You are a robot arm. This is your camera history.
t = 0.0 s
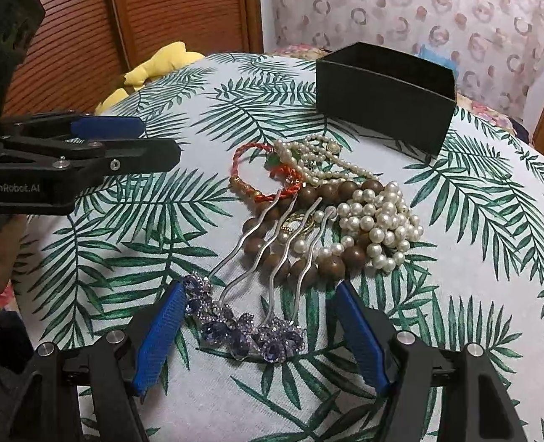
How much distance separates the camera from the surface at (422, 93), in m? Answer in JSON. {"estimate_m": 0.163}
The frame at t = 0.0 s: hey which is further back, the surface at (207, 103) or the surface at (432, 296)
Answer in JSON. {"estimate": "surface at (207, 103)"}
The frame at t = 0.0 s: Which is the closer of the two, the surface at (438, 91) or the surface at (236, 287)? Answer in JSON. {"estimate": "surface at (236, 287)"}
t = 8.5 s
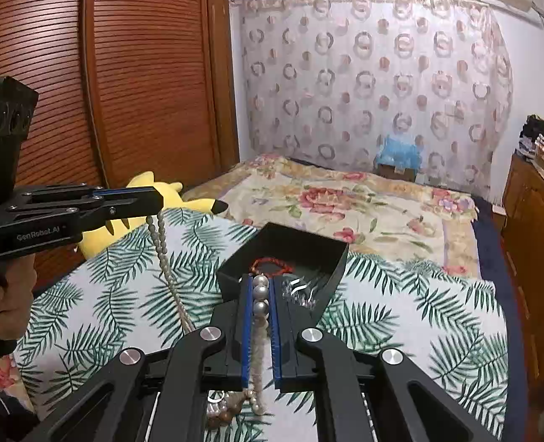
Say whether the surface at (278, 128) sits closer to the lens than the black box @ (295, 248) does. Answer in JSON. {"estimate": false}
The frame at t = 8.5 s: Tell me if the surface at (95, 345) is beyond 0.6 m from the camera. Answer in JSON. {"estimate": false}
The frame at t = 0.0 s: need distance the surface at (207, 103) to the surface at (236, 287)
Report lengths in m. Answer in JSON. {"estimate_m": 0.227}
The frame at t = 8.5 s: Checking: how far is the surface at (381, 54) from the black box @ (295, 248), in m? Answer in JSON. {"estimate_m": 1.923}
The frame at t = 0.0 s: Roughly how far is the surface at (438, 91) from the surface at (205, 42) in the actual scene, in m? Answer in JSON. {"estimate_m": 1.112}
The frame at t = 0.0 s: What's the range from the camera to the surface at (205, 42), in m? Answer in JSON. {"estimate_m": 0.962}
